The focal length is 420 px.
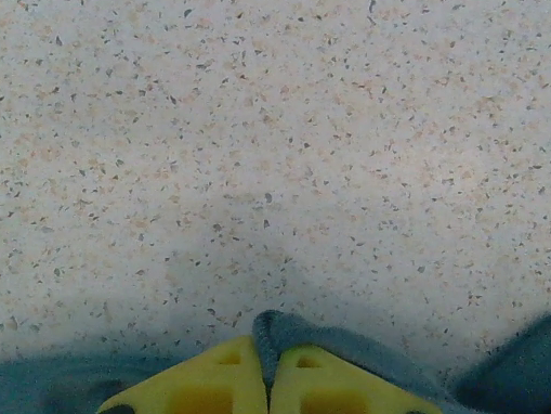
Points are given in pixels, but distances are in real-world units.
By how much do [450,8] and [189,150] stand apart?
0.465 ft

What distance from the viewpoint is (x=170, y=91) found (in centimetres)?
18.8

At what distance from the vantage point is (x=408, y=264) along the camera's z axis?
199 millimetres

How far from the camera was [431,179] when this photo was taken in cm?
20.1

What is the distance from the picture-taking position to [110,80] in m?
0.185

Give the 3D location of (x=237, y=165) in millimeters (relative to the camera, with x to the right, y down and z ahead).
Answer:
(-17, -19, 191)

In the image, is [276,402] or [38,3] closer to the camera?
[276,402]

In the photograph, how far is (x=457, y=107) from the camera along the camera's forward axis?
20.3cm

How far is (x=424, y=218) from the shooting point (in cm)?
20.0

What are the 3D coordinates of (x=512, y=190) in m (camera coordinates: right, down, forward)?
(0.114, -0.008, 0.205)

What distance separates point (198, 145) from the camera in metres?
0.189

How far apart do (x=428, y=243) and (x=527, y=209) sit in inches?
2.08

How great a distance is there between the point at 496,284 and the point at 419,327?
4.3cm

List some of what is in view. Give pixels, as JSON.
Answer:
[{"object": "cloth", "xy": [279, 331]}]

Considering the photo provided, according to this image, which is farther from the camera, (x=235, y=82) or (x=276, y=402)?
(x=235, y=82)

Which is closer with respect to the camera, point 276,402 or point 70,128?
point 276,402

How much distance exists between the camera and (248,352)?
83 millimetres

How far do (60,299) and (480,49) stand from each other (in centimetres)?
22.7
